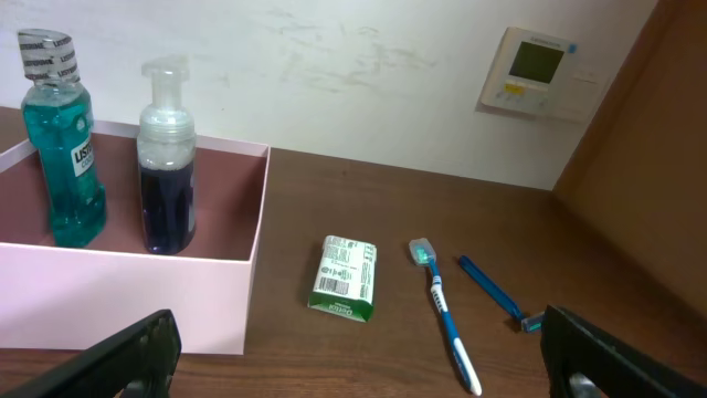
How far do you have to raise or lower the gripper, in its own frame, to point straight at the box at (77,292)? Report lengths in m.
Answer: down by 0.067 metres
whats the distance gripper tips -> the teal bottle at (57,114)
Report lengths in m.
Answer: 0.293 metres
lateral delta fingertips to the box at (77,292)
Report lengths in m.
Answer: left by 0.162 metres
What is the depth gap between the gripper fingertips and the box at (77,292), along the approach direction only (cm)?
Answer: 9.5 centimetres
